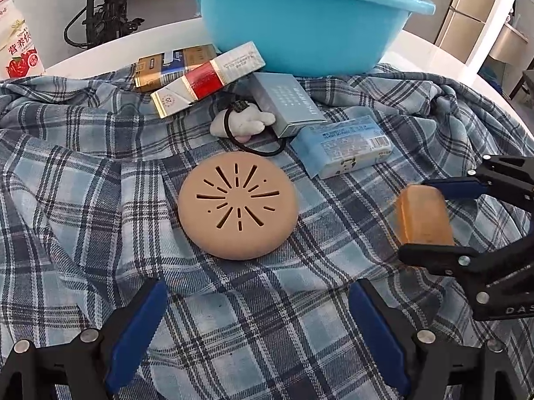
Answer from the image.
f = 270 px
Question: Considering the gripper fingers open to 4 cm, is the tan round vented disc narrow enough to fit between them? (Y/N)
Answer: N

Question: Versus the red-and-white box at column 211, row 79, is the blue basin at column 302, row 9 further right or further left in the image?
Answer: right

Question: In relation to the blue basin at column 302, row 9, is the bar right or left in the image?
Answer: right

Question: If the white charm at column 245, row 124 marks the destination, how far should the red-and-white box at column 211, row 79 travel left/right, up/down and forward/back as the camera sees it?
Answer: 2.5 cm to the right / 3.1 cm down / 2.0 cm forward

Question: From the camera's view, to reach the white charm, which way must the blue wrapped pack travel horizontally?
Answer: left

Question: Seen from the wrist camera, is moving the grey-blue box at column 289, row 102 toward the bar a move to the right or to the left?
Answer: right

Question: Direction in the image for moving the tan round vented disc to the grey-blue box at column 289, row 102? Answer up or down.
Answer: up

